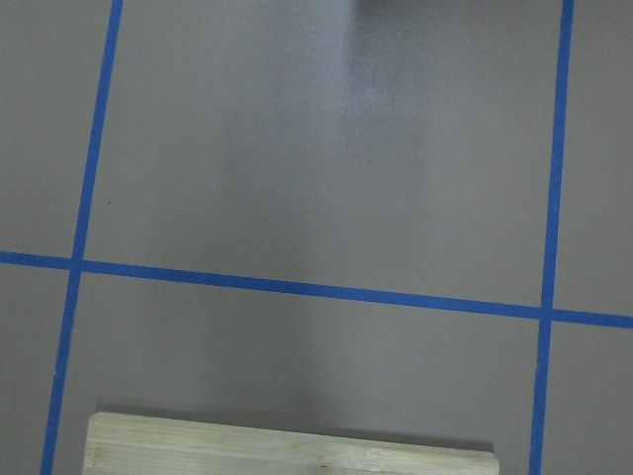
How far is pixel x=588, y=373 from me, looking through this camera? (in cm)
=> 37.8 centimetres
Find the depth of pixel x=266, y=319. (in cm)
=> 38.8 centimetres
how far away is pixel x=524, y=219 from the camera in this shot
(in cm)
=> 38.9 centimetres
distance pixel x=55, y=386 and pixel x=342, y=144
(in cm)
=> 32.0 centimetres
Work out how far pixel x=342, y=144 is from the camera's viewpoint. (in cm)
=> 39.7 centimetres
